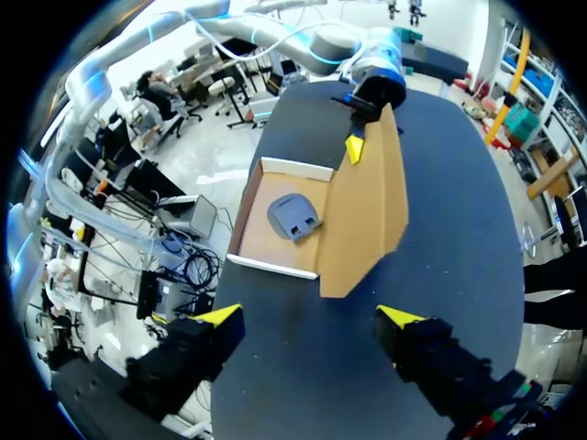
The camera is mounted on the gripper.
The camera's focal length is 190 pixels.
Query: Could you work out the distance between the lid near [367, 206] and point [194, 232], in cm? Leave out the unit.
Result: 113.1
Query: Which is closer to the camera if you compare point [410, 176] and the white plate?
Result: white plate not found
